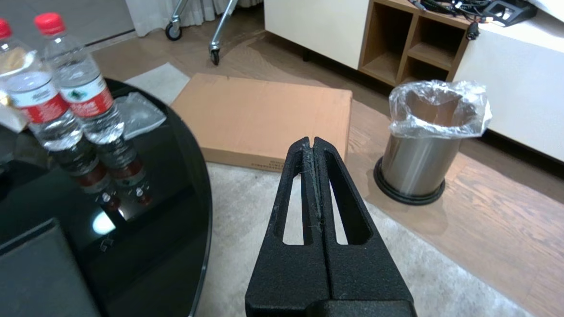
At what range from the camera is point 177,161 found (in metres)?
0.513

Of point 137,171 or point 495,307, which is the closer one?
point 137,171

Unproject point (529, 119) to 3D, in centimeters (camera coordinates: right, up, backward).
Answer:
(76.3, 12.2, -96.1)

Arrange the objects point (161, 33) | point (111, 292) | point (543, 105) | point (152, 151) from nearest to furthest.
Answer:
1. point (111, 292)
2. point (152, 151)
3. point (543, 105)
4. point (161, 33)

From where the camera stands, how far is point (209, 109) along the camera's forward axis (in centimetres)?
124.2

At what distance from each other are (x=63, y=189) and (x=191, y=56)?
1.416 metres

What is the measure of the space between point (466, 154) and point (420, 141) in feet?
1.388

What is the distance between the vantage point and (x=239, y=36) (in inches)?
74.54

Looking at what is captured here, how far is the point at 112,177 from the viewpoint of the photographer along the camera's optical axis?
1.626 feet

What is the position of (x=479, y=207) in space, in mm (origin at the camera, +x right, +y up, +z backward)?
(623, -156, -981)

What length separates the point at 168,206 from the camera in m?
0.448

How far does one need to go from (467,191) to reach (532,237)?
21.2cm

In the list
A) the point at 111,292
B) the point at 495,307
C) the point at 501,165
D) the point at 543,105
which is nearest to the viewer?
the point at 111,292

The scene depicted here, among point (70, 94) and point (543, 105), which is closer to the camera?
point (70, 94)

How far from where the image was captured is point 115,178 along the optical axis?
1.614 feet

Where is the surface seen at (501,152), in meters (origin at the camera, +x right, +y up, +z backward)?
(0.802, 0.022, -1.139)

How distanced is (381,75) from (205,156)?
779 mm

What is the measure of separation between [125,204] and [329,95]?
1.008 m

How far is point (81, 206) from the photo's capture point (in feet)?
1.482

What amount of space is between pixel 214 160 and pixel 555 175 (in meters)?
1.173

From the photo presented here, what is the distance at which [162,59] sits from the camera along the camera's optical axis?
1726mm

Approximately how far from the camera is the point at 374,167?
1.119m
